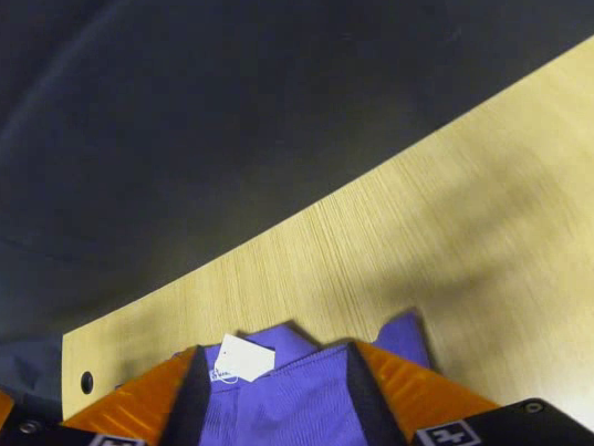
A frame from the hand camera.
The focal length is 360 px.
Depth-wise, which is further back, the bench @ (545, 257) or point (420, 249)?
I'd go with point (420, 249).
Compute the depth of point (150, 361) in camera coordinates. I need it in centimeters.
42cm or so.
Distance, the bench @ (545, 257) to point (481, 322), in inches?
3in or so.
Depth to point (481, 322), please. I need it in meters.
I'd say 0.25m.
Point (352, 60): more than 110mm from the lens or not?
yes
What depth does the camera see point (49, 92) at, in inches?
The depth is 6in.
